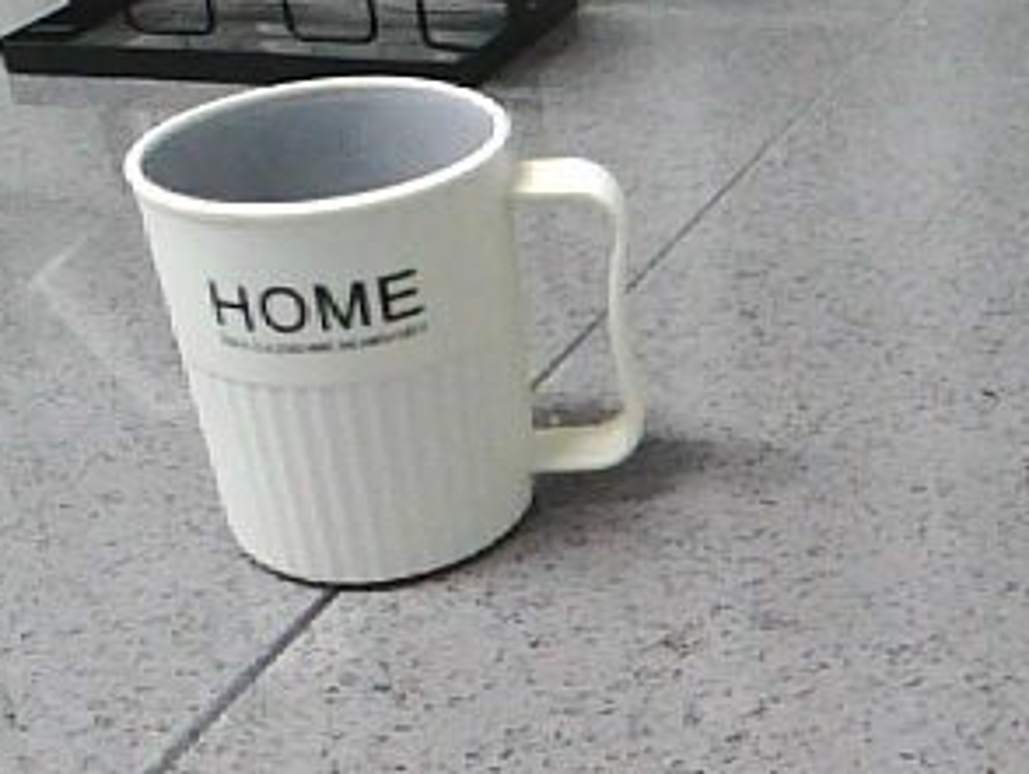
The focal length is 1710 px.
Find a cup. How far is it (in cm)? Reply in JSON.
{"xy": [327, 218], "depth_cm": 33.8}
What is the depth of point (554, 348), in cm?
48.2
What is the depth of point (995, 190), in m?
0.57
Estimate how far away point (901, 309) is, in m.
0.50
